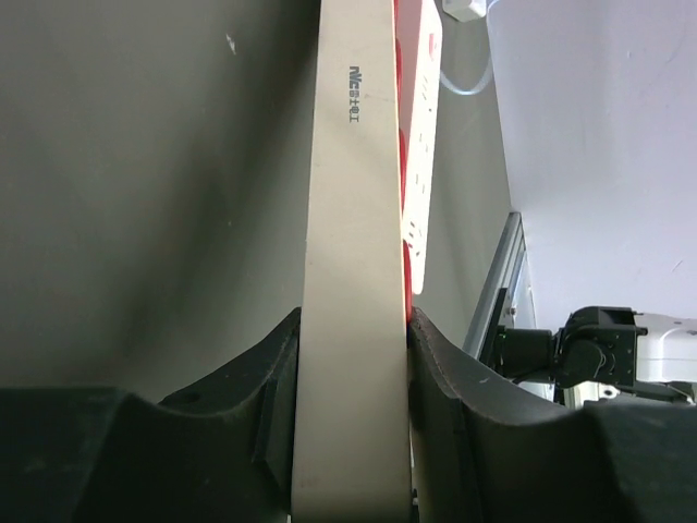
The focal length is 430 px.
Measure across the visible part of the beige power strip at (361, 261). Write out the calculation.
Physical size ≈ 2.7 cm
Opposite edges: (306, 261), (402, 261)
Apparent size = 402 − 306 = 96 px
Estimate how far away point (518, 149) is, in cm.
68.3
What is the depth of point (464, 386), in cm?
8.1
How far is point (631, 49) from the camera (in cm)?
55.8
